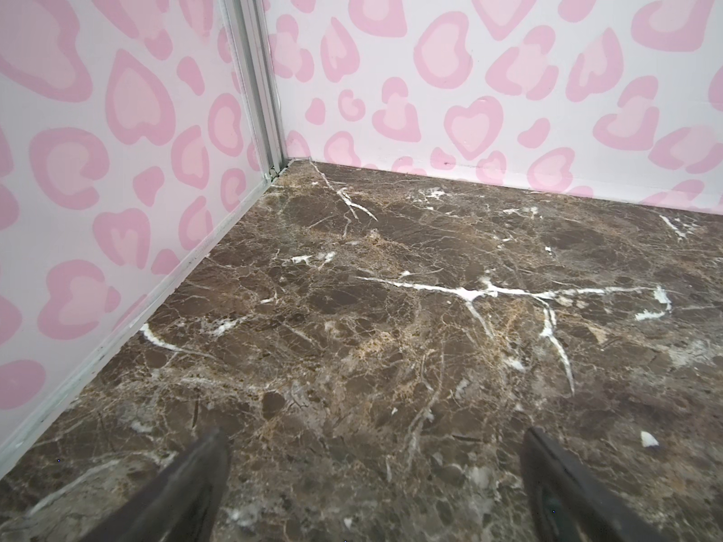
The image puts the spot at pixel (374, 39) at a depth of 372 millimetres.
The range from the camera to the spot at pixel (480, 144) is 410 millimetres.
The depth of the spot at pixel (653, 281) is 274 millimetres.
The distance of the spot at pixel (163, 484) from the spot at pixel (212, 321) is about 198 millimetres.
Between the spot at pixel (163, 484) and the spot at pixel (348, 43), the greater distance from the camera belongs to the spot at pixel (348, 43).
